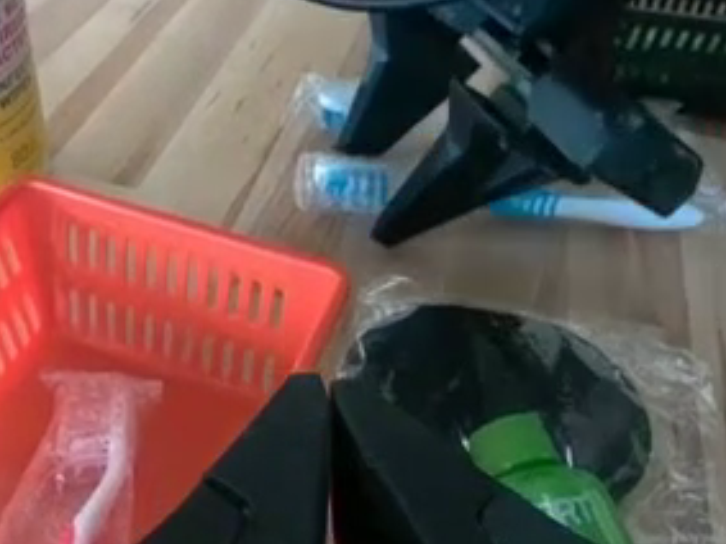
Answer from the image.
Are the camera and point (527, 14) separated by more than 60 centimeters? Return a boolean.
false
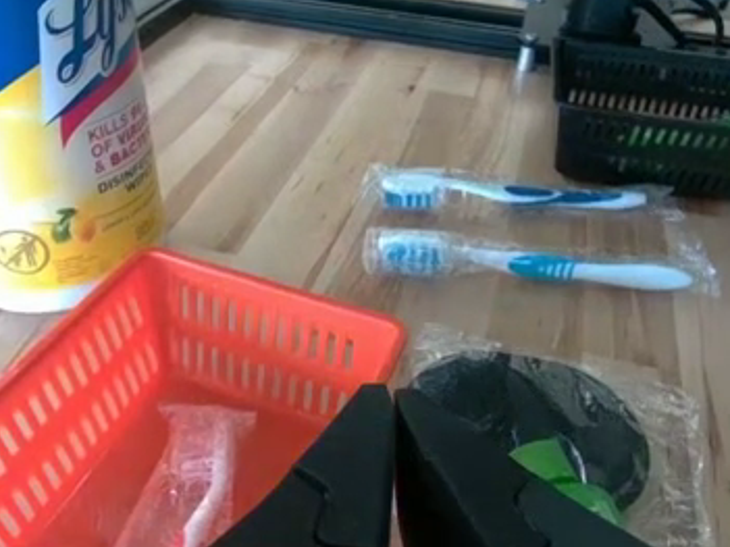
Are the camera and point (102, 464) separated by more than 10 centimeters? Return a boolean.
true
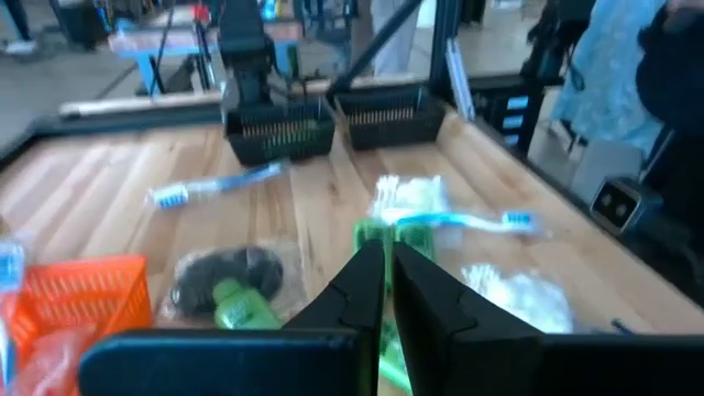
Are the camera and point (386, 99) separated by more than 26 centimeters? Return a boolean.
true
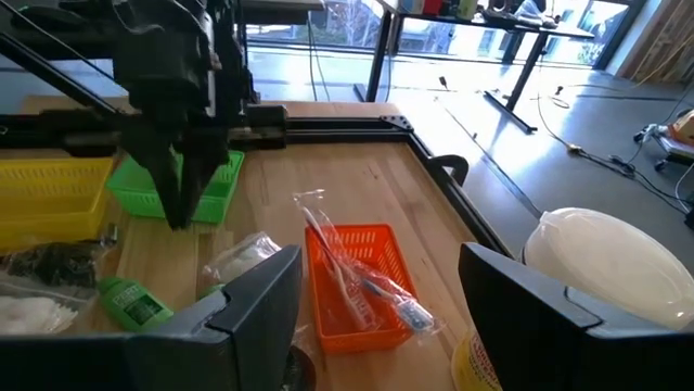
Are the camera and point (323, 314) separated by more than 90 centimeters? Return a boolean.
false
